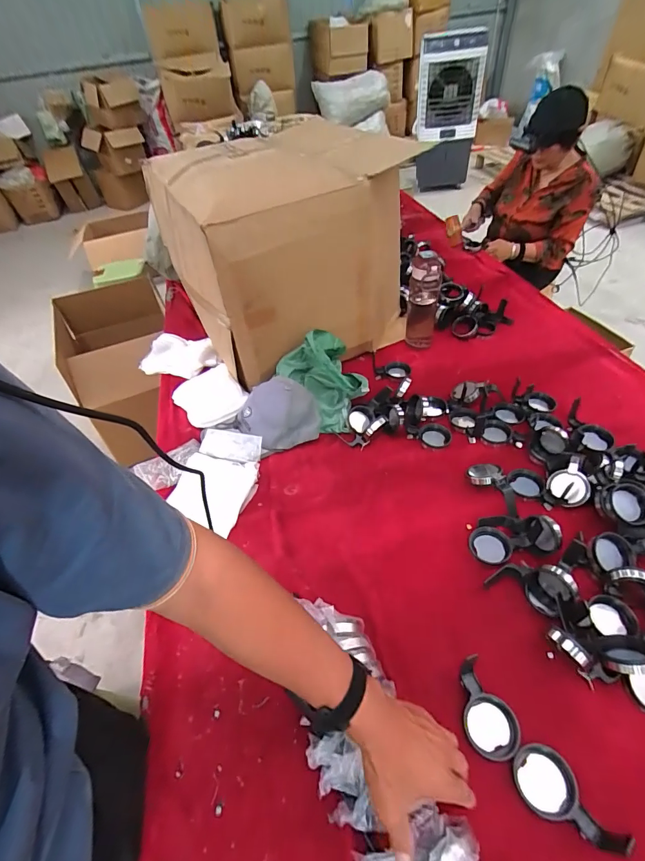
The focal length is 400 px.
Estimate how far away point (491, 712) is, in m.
0.52
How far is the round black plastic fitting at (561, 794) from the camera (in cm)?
46.7
